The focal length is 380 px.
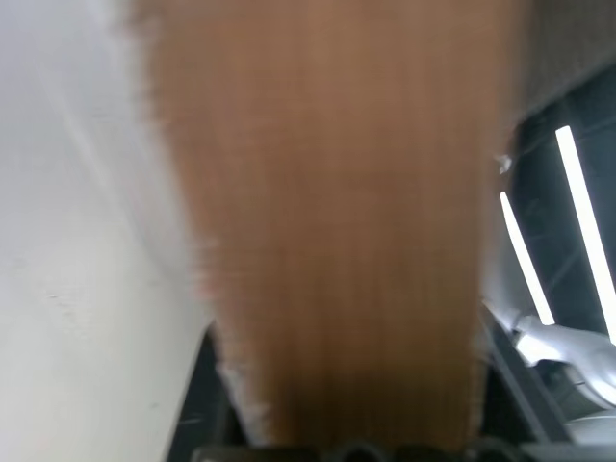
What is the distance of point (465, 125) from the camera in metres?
0.055

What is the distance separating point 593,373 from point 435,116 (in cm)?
38.9

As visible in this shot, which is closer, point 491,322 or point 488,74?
point 488,74

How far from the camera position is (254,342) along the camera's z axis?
0.218 feet

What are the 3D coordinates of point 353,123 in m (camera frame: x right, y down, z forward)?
(0.007, -0.016, 0.055)

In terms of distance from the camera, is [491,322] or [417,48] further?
[491,322]

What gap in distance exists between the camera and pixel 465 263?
2.43 inches

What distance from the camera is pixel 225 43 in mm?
52

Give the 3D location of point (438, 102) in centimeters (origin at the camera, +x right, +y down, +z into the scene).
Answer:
(1.8, -1.8, 5.3)

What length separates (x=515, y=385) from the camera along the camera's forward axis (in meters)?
0.068

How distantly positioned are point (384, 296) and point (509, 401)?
30mm

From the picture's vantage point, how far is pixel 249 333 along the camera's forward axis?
0.216 ft

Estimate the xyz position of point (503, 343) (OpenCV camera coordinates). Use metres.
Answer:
(0.039, 0.022, 0.076)

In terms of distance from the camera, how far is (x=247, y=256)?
0.062 meters

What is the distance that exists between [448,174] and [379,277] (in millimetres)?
19

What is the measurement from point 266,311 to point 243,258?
0.010m

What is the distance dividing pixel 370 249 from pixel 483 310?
0.076ft

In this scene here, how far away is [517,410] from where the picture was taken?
0.214ft

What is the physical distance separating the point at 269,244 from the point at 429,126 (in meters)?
0.030

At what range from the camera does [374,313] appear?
6.4 centimetres
